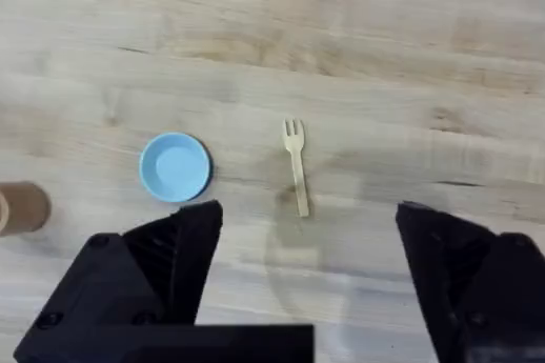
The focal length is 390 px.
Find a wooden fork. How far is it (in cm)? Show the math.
Pixel: (297, 167)
Edge pixels: (292, 118), (299, 216)
Size in pixels = √((299 - 292)² + (216 - 118)²) = 98 px
Real size ≈ 11.2 cm
Depth = focal length × real size / size in pixels = 390 × 11.2 / 98 = 44.6 cm
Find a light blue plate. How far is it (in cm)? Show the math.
Pixel: (176, 167)
Edge pixels: (139, 167), (213, 167)
Size in pixels = 213 - 139 = 74 px
Real size ≈ 8.2 cm
Depth = focal length × real size / size in pixels = 390 × 8.2 / 74 = 43.2 cm
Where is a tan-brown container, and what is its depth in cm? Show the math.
Pixel: (4, 207)
Edge pixels: (7, 182), (9, 235)
Size in pixels = √((9 - 7)² + (235 - 182)²) = 53 px
Real size ≈ 5.6 cm
Depth = focal length × real size / size in pixels = 390 × 5.6 / 53 = 41.2 cm
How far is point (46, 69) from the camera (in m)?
0.439
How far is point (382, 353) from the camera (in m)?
0.447
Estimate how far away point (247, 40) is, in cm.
44.0
